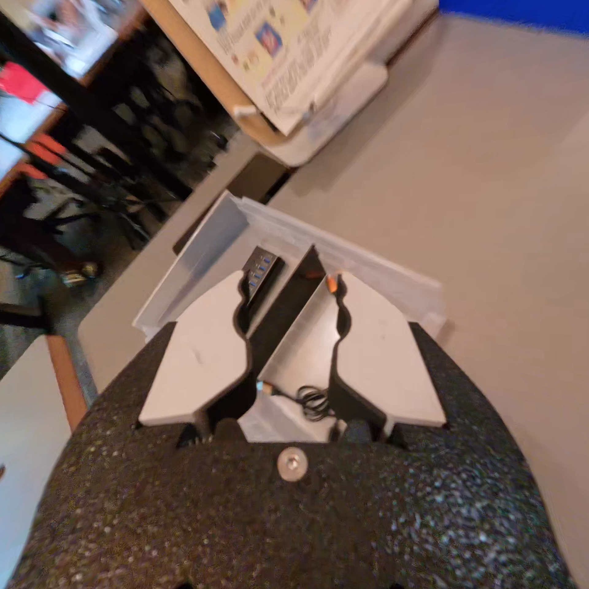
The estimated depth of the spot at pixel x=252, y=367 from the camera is 7 centimeters.
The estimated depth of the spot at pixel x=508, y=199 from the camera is 29 centimeters.
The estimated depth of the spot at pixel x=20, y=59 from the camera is 41 centimeters.
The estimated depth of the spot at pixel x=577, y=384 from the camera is 22 centimeters.
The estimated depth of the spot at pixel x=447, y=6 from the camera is 40 centimeters.
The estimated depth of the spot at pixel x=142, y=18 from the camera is 103 centimeters.
